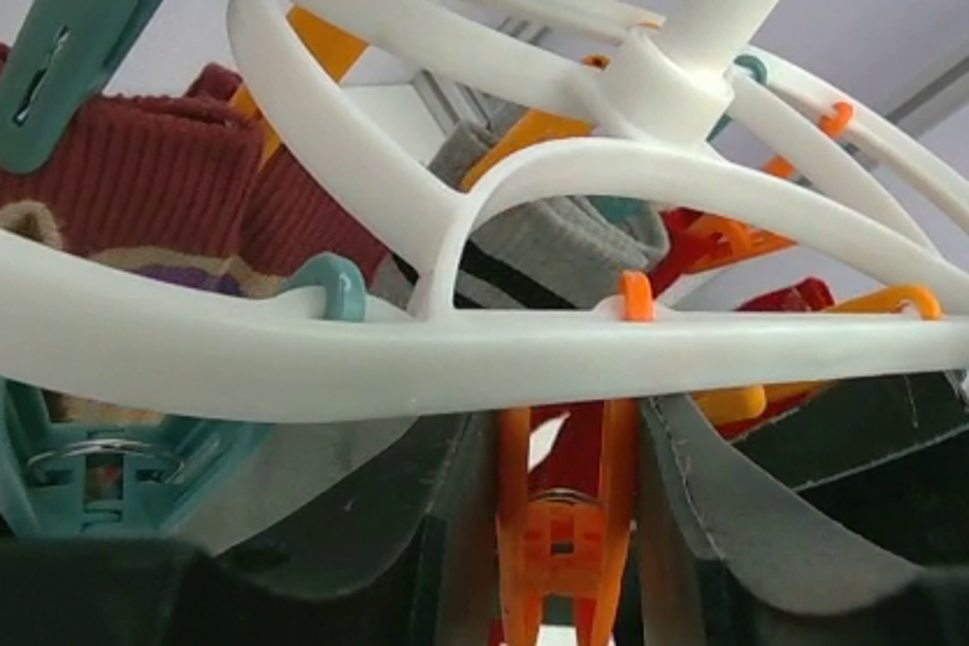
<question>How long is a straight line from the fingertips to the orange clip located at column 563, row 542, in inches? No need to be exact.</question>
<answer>1 inch</answer>
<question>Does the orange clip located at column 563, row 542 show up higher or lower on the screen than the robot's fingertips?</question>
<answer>lower</answer>
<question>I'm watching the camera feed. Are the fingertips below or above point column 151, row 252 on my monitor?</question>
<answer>below</answer>
